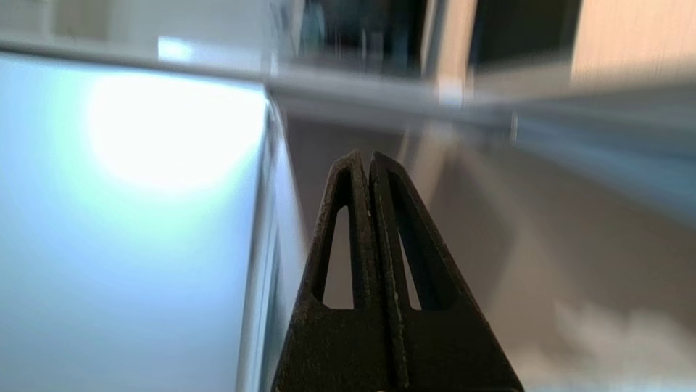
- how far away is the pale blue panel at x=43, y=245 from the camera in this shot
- Somewhere near 64.5 centimeters.
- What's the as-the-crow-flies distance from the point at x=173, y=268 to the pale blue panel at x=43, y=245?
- Approximately 18.8 centimeters.
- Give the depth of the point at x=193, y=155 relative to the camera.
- Its depth is about 65.7 centimeters.
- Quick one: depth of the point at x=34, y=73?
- Estimated at 60.6 centimeters.
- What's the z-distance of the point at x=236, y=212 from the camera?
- Looks like 67.8 centimeters.
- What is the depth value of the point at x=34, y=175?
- The depth is 63.0 centimeters.
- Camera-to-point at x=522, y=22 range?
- 65.6 centimeters from the camera.
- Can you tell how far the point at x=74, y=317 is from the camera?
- The depth is 66.8 centimeters.
